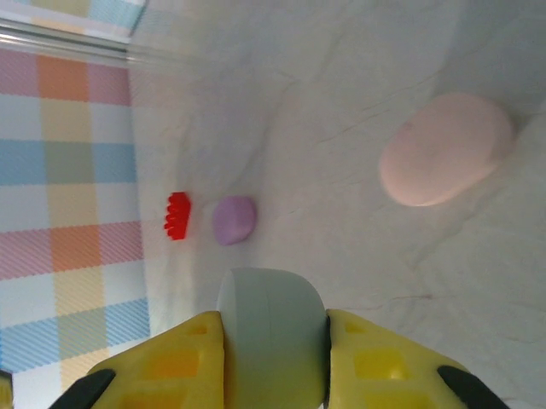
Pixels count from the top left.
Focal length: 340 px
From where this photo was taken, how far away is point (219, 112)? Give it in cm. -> The depth is 38cm.
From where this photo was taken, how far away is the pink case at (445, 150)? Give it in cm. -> The depth is 15cm.
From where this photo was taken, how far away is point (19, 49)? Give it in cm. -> The depth is 65cm.
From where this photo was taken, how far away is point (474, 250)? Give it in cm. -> The depth is 16cm.
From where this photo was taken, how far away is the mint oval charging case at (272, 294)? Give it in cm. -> The depth is 8cm.
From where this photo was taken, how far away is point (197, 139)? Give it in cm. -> The depth is 43cm.
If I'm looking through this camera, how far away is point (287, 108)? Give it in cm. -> Point (287, 108) sits about 28cm away.
